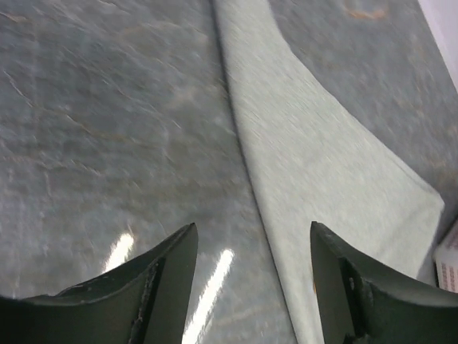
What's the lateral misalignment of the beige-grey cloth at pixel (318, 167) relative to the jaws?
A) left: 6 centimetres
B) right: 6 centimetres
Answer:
B) right: 6 centimetres
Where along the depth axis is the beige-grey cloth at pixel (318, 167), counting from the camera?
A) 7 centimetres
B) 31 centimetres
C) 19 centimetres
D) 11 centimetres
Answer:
B) 31 centimetres
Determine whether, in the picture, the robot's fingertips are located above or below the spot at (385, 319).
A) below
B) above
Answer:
B) above
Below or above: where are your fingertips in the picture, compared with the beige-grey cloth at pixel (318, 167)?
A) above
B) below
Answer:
B) below
